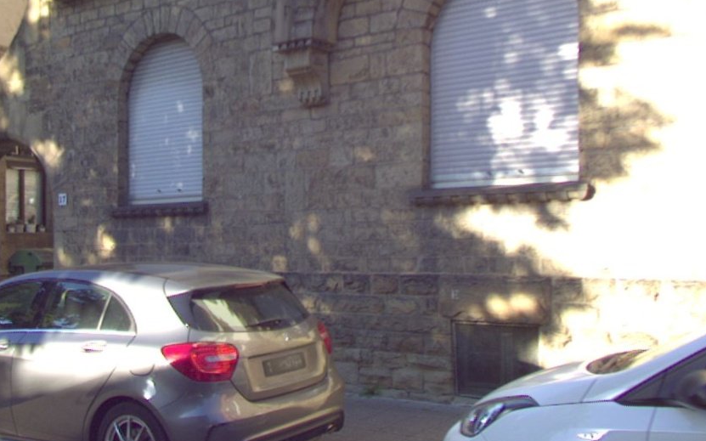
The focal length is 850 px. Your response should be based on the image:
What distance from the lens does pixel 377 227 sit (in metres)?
8.41

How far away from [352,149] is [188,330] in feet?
13.1

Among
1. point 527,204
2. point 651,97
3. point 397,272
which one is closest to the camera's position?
point 651,97

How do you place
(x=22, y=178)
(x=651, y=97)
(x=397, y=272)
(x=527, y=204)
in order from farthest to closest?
(x=22, y=178), (x=397, y=272), (x=527, y=204), (x=651, y=97)

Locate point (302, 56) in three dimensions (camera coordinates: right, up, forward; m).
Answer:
(-0.51, 1.58, 8.50)

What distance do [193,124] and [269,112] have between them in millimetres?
1288

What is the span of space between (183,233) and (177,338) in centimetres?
497

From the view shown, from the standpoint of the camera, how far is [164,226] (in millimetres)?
9878

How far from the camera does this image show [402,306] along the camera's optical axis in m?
8.20

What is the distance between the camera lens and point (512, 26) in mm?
8058

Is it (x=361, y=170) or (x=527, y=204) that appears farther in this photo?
(x=361, y=170)

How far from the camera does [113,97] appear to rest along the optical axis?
34.1 feet

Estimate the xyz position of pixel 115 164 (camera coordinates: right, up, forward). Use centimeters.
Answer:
(-297, 69, 1033)

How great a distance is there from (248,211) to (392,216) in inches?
69.2

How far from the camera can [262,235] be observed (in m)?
9.17

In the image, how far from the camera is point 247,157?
9241 millimetres

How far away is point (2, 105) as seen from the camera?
37.7 feet

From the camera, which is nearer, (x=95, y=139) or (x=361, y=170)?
(x=361, y=170)

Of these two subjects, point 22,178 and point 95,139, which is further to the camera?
point 22,178

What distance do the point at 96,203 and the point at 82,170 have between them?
516 mm

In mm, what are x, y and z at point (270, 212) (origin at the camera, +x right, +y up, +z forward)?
(-884, 84, 9110)

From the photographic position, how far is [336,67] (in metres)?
8.68

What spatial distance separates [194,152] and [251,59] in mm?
1361
